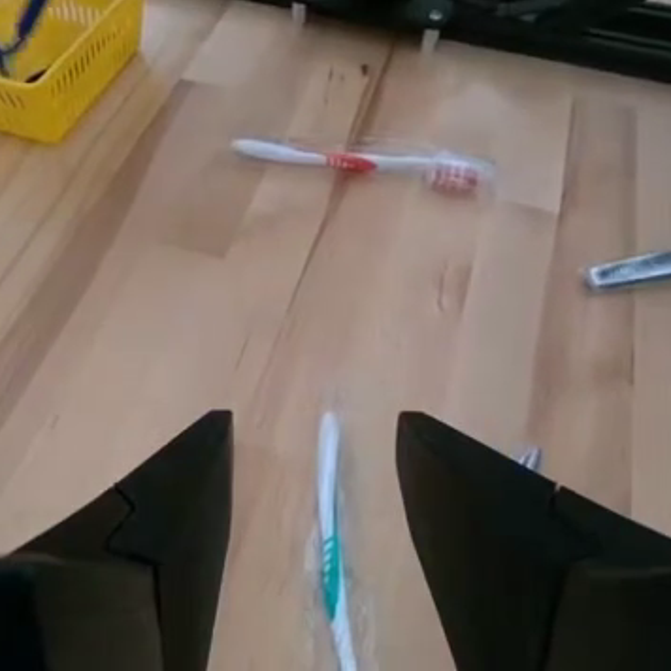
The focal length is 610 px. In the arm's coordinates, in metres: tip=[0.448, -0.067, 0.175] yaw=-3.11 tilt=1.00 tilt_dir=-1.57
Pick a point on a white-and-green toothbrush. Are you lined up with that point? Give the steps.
White-and-green toothbrush: at (328, 540)
Where the gripper would land if lowered vertically: (271, 641)
Offset right in the image ~ 0.025 m
Offset up in the image ~ 0.040 m
Image right, in the arm's axes = (cos(yaw), sin(yaw)) = (cos(-3.11), sin(-3.11)) = (-1.000, -0.032)
Image up, in the arm's axes = (-sin(yaw), cos(yaw)) = (0.032, -1.000)
Move = offset right * image right + offset up * image up = 0.025 * (-1.000, -0.032) + 0.040 * (0.032, -1.000) = (-0.024, -0.041) m
New position = tip + move = (0.448, -0.067) + (-0.024, -0.041) = (0.424, -0.108) m
Distance to move = sqrt((-0.024)**2 + (-0.041)**2) = 0.048 m
Lined up (within 0.02 m)? 0.048 >= 0.02, so no
